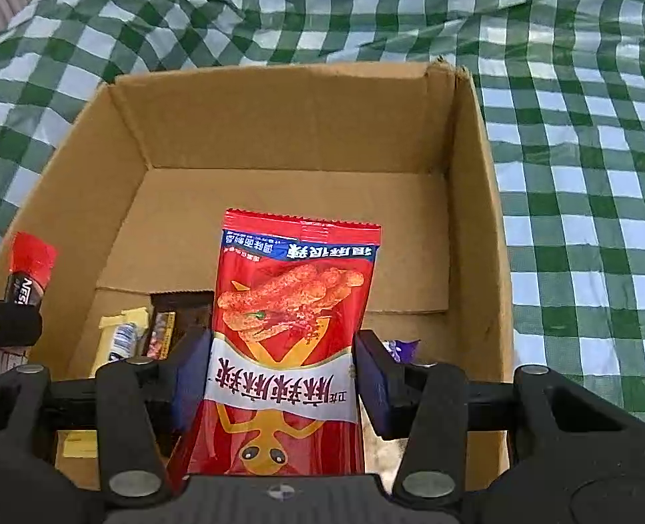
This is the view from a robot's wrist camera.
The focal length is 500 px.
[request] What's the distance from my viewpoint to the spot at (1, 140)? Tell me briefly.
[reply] Roughly 30.1 centimetres.
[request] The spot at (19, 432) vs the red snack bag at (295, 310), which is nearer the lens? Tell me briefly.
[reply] The spot at (19, 432) is in front.
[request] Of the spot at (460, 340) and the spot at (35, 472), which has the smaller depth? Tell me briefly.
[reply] That's the spot at (35, 472).
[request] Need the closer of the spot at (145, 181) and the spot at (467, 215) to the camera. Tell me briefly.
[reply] The spot at (467, 215) is nearer the lens.
